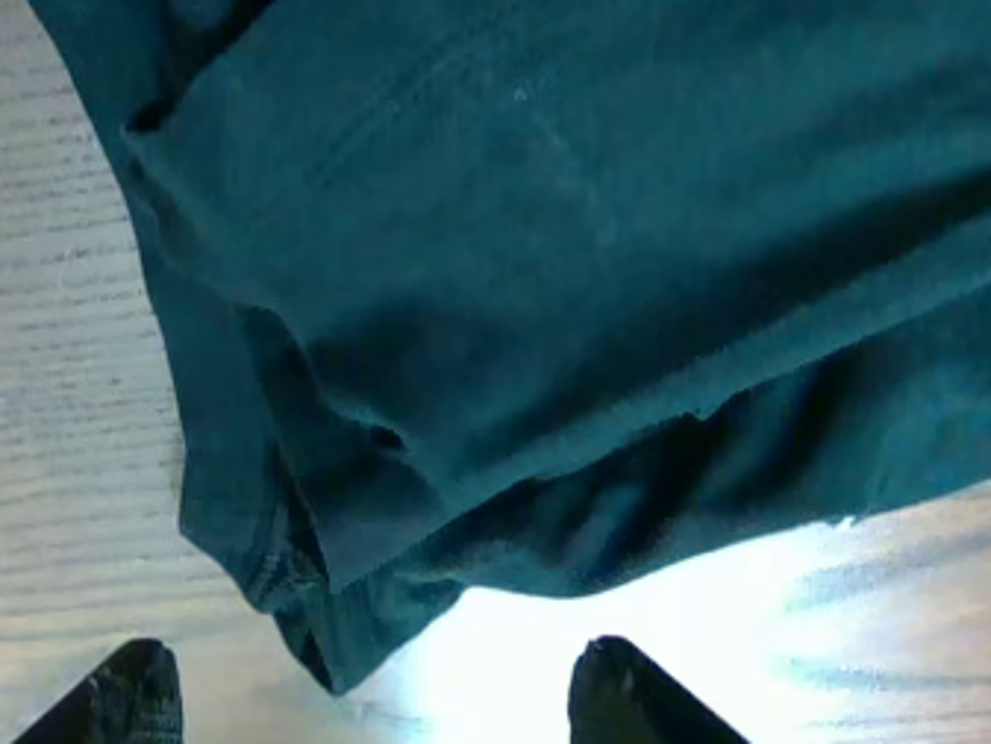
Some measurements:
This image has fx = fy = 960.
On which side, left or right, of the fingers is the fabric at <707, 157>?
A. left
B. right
B
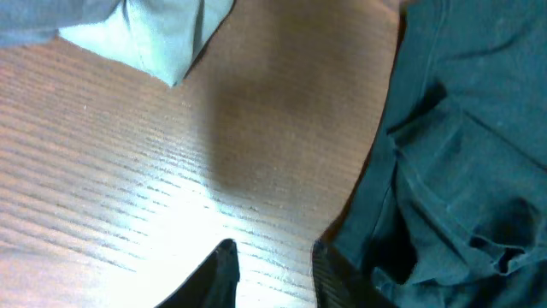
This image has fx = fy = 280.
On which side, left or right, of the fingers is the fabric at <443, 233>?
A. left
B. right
B
